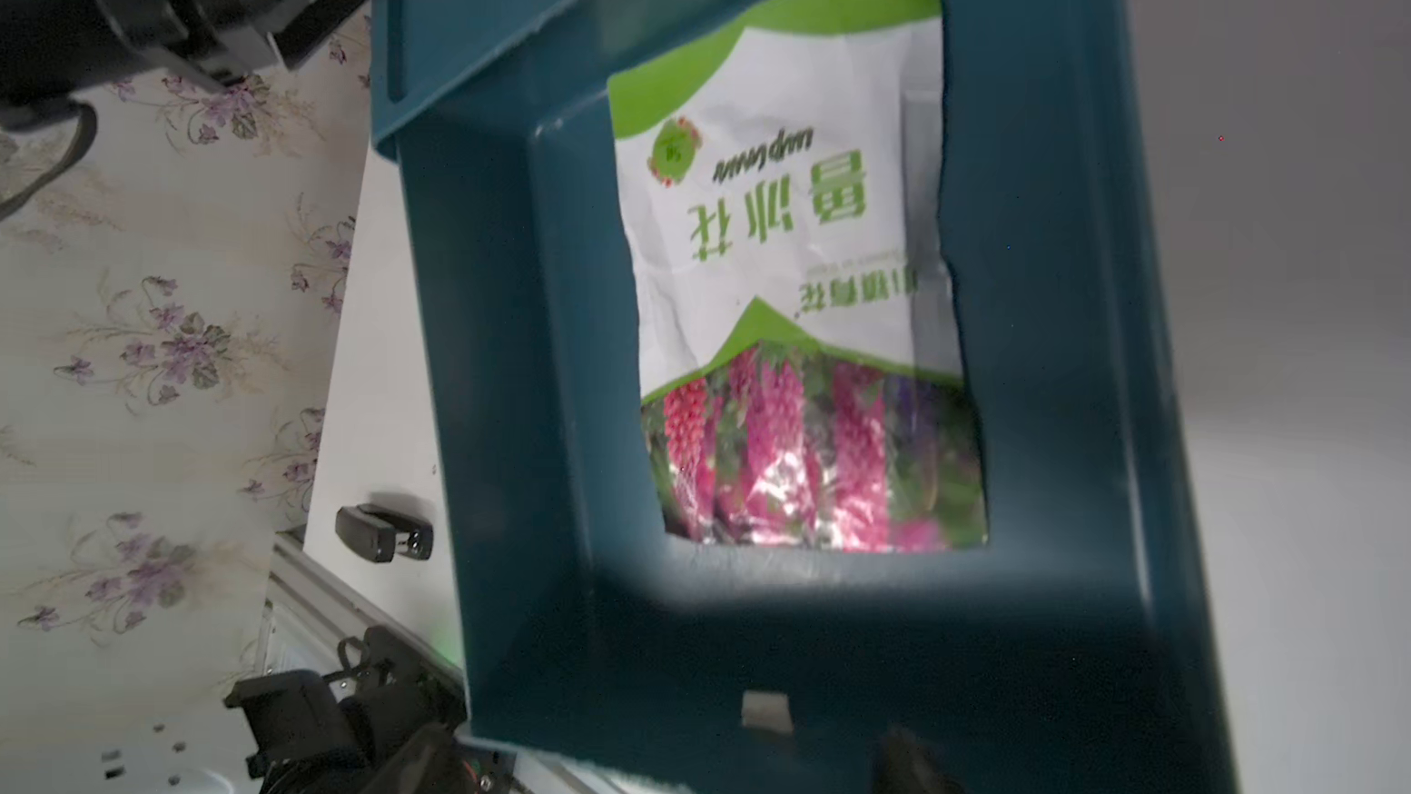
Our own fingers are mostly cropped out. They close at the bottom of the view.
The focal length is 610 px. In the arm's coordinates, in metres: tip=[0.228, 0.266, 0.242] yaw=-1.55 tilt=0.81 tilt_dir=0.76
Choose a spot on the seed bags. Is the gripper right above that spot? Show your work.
Seed bags: pixel (794, 297)
Where the gripper would land: (863, 630)
Gap right in the image ~ -0.009 m
Gap up in the image ~ 0.090 m
Image right, in the arm's axes = (cos(yaw), sin(yaw)) = (cos(-1.55), sin(-1.55)) = (0.021, -1.000)
Image up, in the arm's axes = (-sin(yaw), cos(yaw)) = (1.000, 0.021)
Move = gap right * image right + gap up * image up = -0.009 * (0.021, -1.000) + 0.090 * (1.000, 0.021) = (0.090, 0.011) m
Target = tip + move = (0.228, 0.266) + (0.090, 0.011) = (0.318, 0.277) m
Distance to move = sqrt(0.090**2 + 0.011**2) = 0.091 m
Lined up (within 0.02 m)? 0.091 >= 0.02, so no
